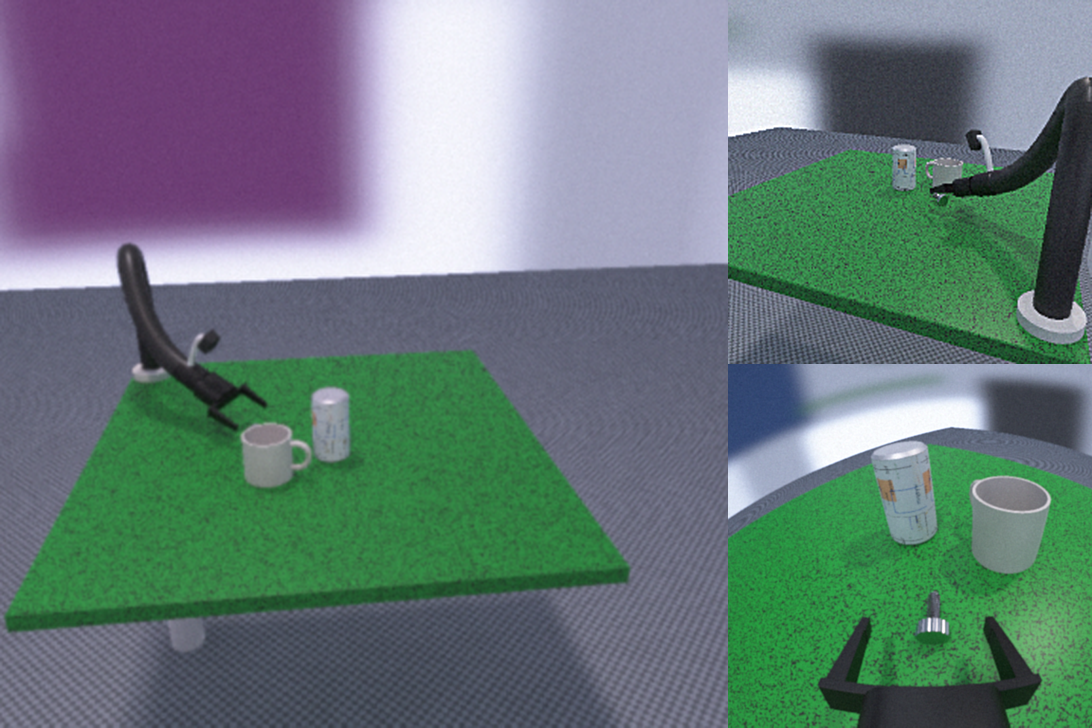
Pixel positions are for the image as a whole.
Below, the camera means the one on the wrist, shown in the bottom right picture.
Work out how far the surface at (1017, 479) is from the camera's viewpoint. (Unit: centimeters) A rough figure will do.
It's about 22 cm away.

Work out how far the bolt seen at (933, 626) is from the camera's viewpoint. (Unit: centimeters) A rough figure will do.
It's about 15 cm away.

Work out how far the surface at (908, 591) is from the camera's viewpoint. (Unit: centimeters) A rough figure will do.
It's about 22 cm away.

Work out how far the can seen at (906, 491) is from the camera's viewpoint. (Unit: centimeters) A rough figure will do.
It's about 22 cm away.

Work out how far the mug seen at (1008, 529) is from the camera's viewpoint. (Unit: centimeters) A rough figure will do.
It's about 18 cm away.

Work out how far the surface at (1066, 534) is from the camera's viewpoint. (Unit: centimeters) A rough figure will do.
It's about 24 cm away.

